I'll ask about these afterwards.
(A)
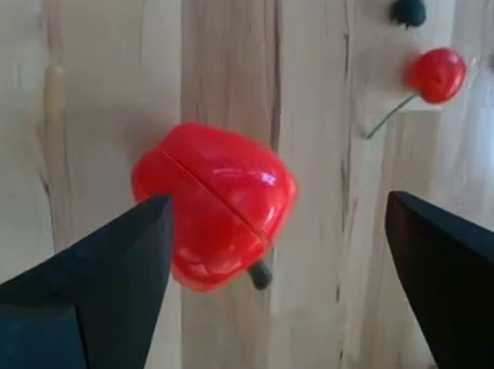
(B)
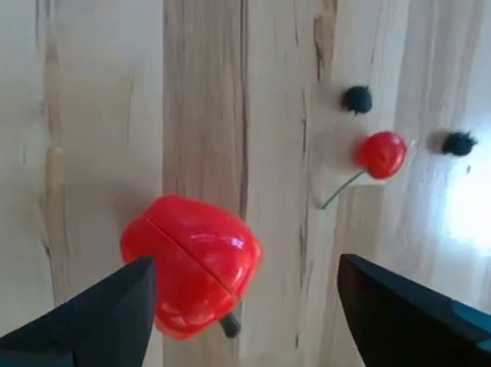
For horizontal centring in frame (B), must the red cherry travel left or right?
Left
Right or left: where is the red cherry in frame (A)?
Right
